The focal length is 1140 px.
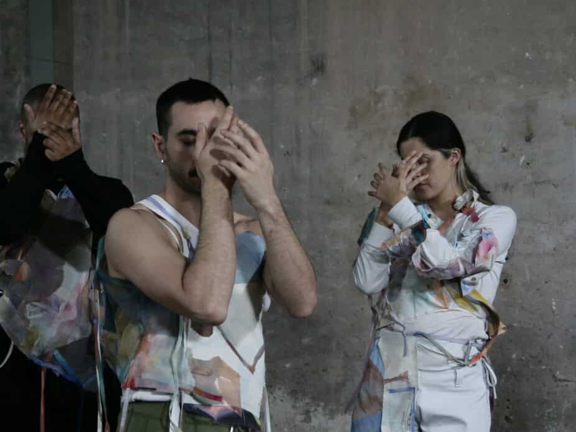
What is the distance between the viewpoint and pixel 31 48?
5.93 meters

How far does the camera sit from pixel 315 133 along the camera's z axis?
5.22 m

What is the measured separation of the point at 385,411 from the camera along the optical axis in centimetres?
316

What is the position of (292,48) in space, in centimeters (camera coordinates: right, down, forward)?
(2, -76, 527)

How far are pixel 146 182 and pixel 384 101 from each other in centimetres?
129

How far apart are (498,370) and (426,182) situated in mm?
1779

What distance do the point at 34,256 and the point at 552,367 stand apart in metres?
2.55

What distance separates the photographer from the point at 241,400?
2149 mm

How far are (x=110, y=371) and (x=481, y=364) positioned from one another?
3.38 ft

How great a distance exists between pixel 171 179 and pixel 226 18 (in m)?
3.26

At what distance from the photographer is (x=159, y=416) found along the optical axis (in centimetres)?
211

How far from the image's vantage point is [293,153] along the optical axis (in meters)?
5.27

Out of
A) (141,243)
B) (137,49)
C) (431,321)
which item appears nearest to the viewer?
(141,243)

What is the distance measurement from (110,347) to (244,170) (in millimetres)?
546

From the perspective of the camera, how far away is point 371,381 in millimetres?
3215

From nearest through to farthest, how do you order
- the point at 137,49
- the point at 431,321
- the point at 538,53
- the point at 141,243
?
1. the point at 141,243
2. the point at 431,321
3. the point at 538,53
4. the point at 137,49

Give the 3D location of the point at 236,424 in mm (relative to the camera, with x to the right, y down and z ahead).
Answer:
(-98, 394, 2128)

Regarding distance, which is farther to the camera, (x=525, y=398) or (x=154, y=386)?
(x=525, y=398)

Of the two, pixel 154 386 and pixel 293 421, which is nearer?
pixel 154 386

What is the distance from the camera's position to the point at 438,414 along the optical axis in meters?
3.09

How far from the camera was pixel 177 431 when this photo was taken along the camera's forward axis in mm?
2064

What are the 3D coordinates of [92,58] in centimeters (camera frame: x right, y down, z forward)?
(-98, -79, 577)
